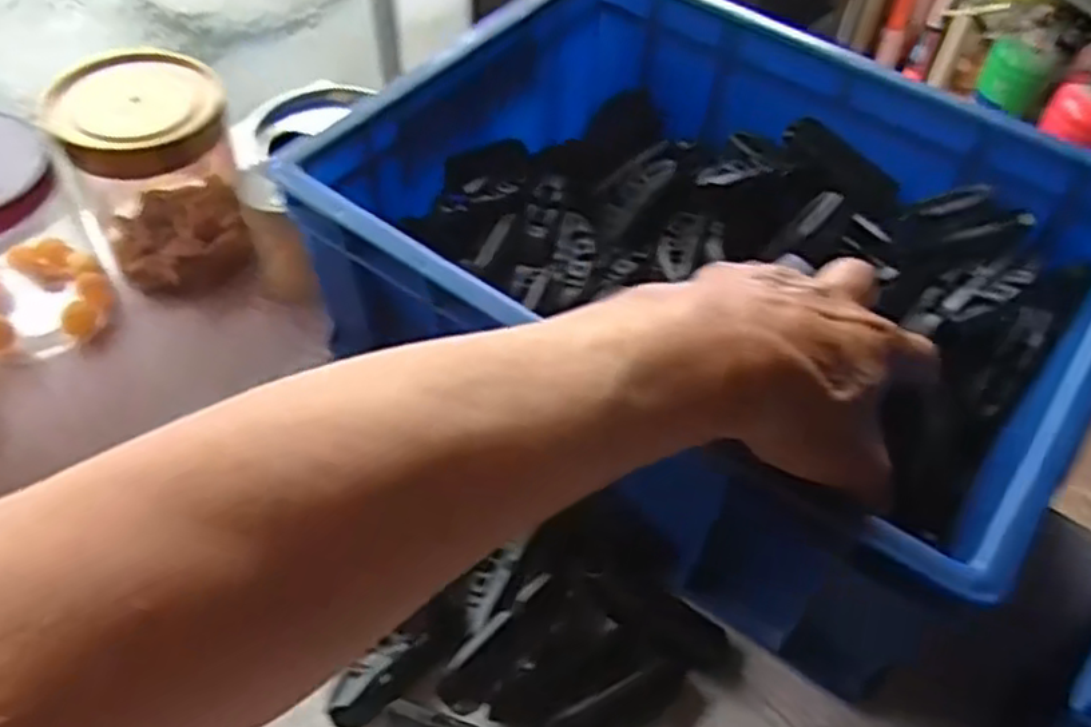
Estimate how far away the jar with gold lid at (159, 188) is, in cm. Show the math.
Edges: (104, 53), (227, 286)
Actual span ≈ 14.5 cm
Span in the image = √((227 − 104)² + (286 − 53)²) = 263 px
Focal length ≈ 860 px
Depth = focal length × actual span ÷ span in the image = 860 × 14.5 ÷ 263 = 47.4 cm
